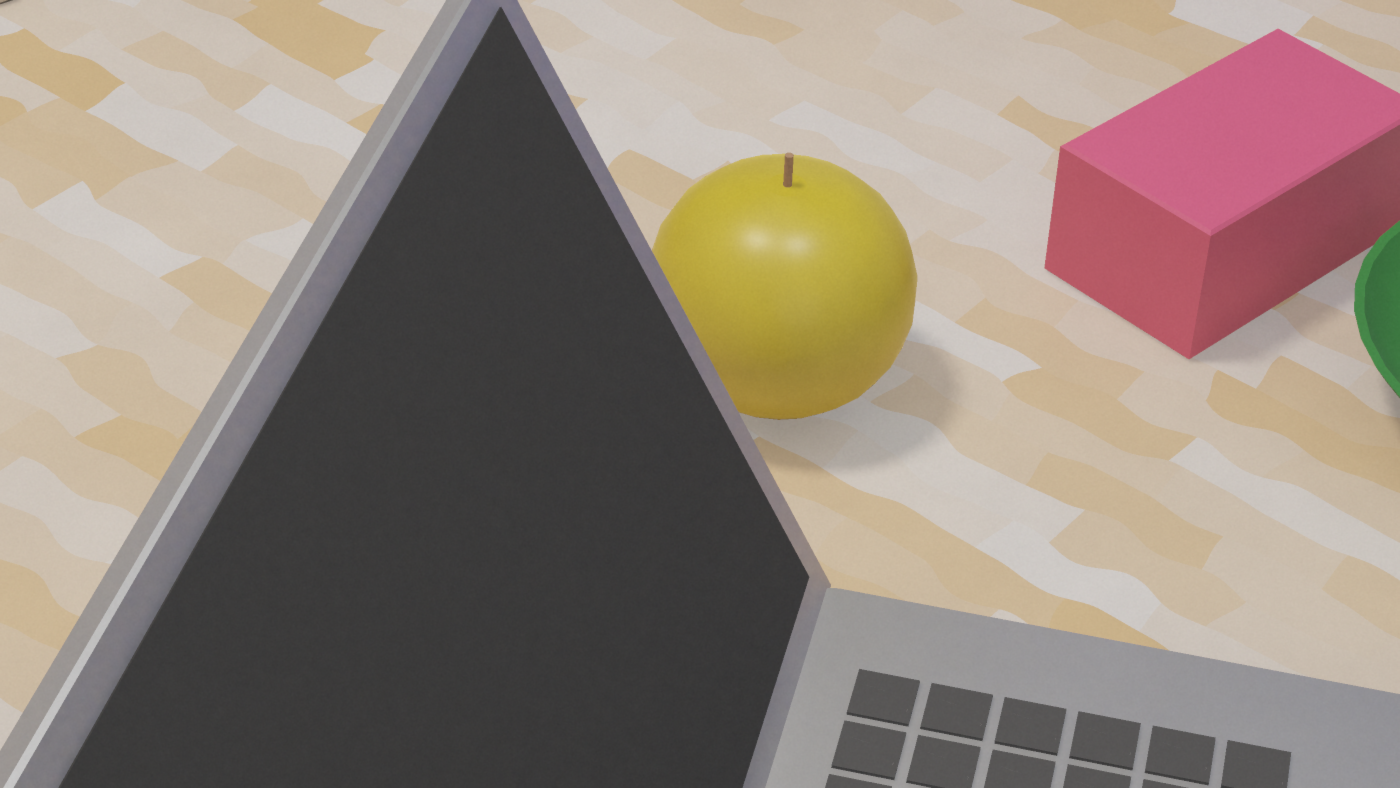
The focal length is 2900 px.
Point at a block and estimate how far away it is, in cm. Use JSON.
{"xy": [1227, 191], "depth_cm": 85.6}
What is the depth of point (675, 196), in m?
0.93
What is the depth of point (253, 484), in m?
0.55
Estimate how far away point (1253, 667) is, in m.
0.75
